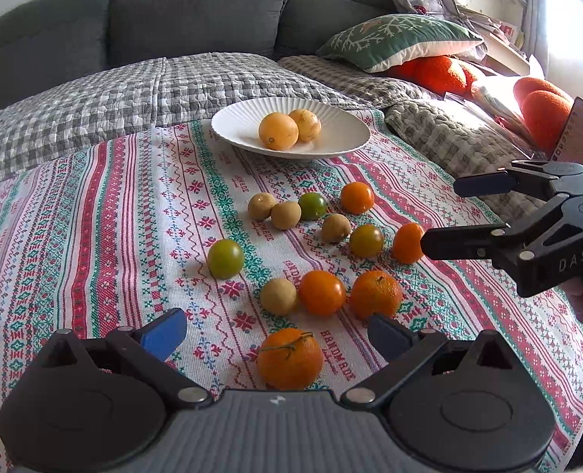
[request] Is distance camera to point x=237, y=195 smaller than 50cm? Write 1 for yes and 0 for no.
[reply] 1
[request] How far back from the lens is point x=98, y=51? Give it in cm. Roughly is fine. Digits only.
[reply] 60
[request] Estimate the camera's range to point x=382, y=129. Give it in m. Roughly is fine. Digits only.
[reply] 0.47
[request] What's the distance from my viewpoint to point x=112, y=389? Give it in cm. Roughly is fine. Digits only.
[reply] 5
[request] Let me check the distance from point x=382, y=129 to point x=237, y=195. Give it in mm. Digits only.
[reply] 321
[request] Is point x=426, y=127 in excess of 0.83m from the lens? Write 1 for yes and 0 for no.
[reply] 0
